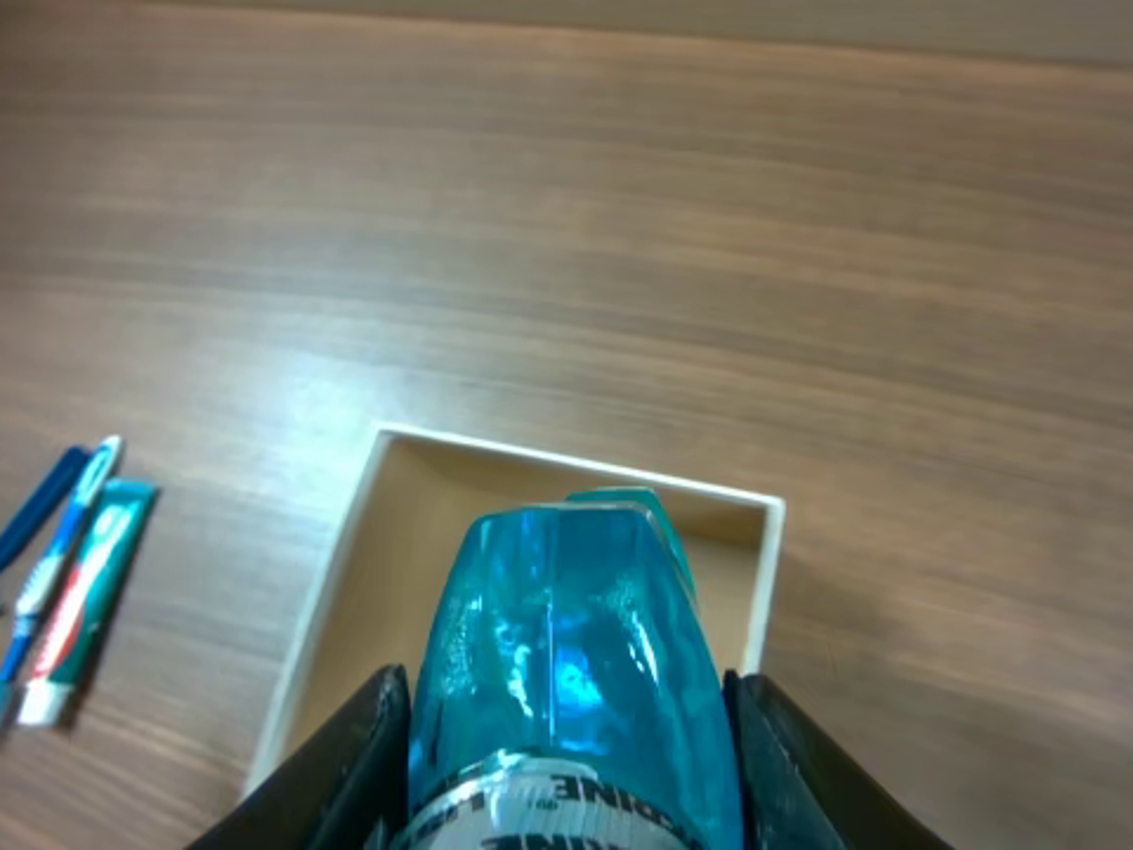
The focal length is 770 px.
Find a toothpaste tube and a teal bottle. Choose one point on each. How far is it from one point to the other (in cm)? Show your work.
Toothpaste tube: at (74, 633), depth ~ 43.6 cm
Teal bottle: at (567, 742), depth ~ 7.7 cm
Offset across the image ~ 30.8 cm
Depth offset = 43.6 - 7.7 = 35.9 cm
Straight-line distance = sqrt(offset across the image**2 + depth offset**2) = sqrt(30.8**2 + 35.9**2) = 47.3 cm
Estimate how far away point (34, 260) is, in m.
0.564
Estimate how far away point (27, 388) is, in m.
0.524
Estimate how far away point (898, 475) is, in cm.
40.2
